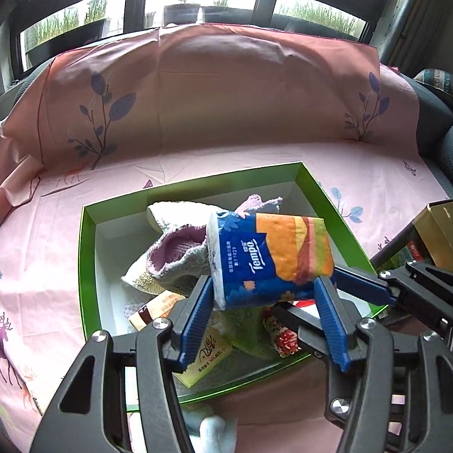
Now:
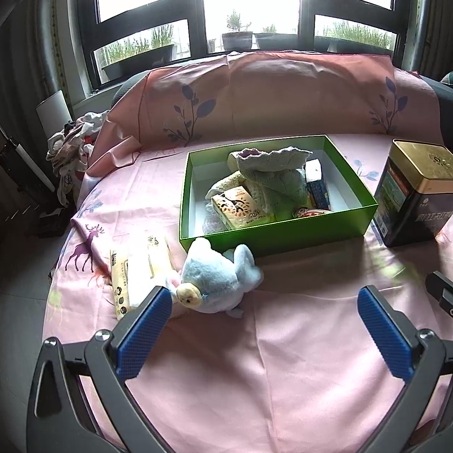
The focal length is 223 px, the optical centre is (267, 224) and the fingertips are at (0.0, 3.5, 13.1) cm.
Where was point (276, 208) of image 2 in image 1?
[238, 327]
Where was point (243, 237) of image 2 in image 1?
[203, 400]
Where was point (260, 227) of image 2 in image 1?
[225, 391]
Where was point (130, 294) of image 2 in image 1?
out of view
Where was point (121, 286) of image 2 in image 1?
out of view
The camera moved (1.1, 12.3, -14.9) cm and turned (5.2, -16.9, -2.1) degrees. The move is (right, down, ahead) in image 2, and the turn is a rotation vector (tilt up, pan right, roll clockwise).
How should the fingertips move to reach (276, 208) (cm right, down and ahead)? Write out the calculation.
In image 1: (238, 327)
Lens distortion: small
Without the rotation = (238, 327) rotated by (-5.2, 16.9, 2.1) degrees = (300, 353)
Disparity in y = 353 − 208 = 145 px
Pixels from centre = 353 − 224 = 129 px
Depth = (focal length × move down − pixels from centre × move ahead) / disparity = (223 × 12.3 − 129 × (-14.9)) / 145 = (2742.9 − (-1922.1)) / 145 = 4665 / 145 = 32.2 cm
Right of the camera = (x − centre x) × depth / focal length = (276 − 267) × 32.2 / 223 = 1.3 cm
Down from the camera = (y − centre y) × depth / focal length = (208 − 224) × 32.2 / 223 = -2.3 cm
Offset = (right, down, depth) − fingertips = (1.3, -2.3, 32.2) − (0.0, 3.5, 13.1) = (1.3, -5.8, 19.1) cm
Between the fingers? no
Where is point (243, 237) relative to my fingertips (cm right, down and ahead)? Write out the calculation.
In image 1: (203, 400)
Lens distortion: too large to triangulate
Depth ≈ 26.9 cm
Right of the camera = (x − centre x) × depth / focal length = (243 − 267) × 26.9 / 223 = -2.9 cm
Down from the camera = (y − centre y) × depth / focal length = (237 − 224) × 26.9 / 223 = 1.6 cm
Offset = (right, down, depth) − fingertips = (-2.9, 1.6, 26.9) − (0.0, 3.5, 13.1) = (-2.9, -1.9, 13.8) cm
Between the fingers? no
